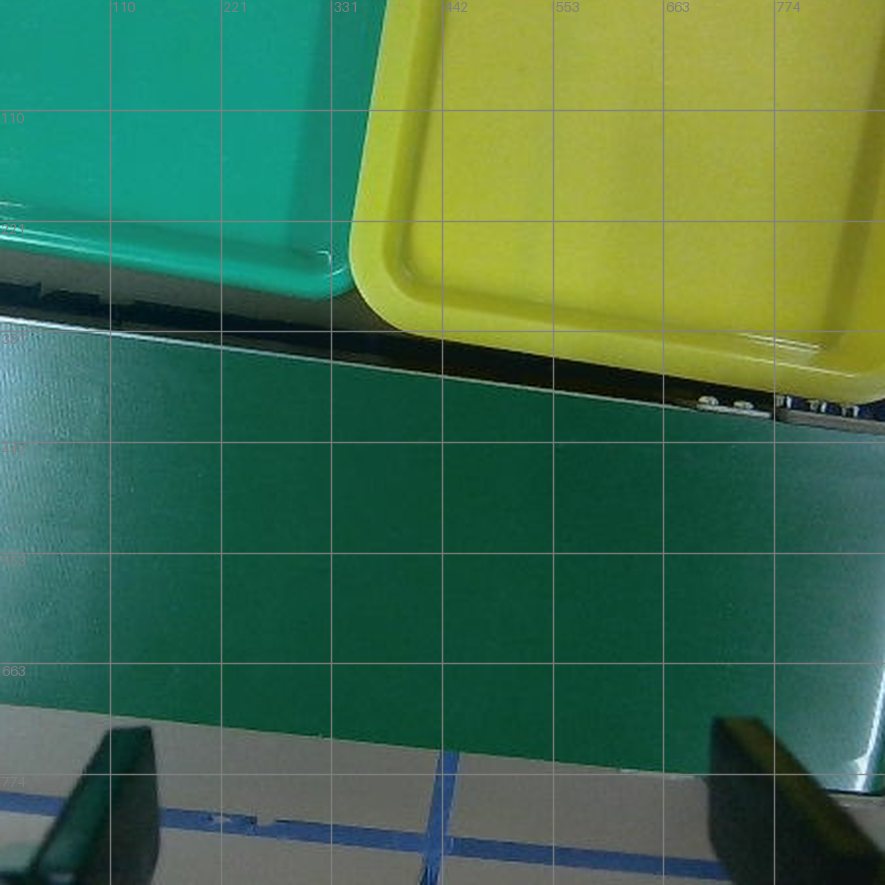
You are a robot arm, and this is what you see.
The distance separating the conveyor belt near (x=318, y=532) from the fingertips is 0.200 meters.
